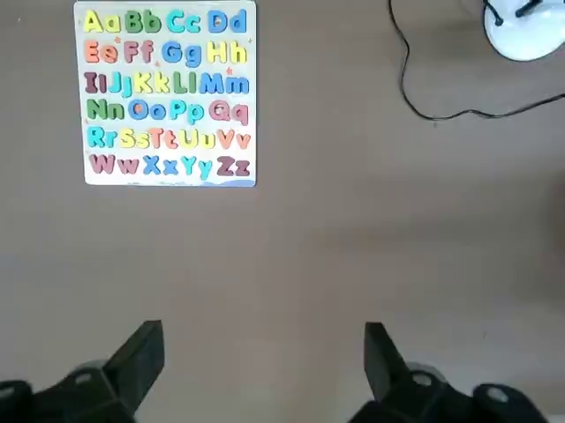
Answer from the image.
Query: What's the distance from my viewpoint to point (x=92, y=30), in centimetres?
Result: around 56.1 centimetres
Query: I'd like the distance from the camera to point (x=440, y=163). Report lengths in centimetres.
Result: around 58.6 centimetres
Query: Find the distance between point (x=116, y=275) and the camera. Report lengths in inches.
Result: around 24.7 inches
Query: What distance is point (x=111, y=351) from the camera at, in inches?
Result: around 25.7 inches
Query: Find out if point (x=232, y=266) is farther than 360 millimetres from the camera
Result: yes
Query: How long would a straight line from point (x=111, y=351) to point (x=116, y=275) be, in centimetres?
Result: around 15.4 centimetres
